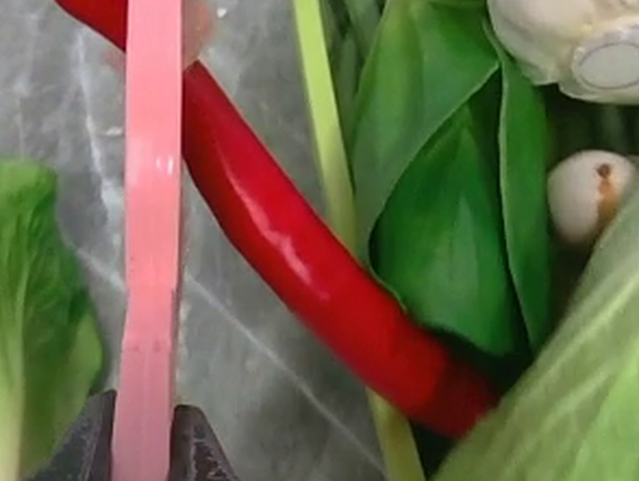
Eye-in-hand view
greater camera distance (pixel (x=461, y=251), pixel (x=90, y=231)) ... pixel (x=90, y=231)
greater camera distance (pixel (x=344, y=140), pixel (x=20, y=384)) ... pixel (x=344, y=140)
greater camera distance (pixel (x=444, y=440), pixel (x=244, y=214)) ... pixel (x=444, y=440)
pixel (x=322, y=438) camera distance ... 320 millimeters
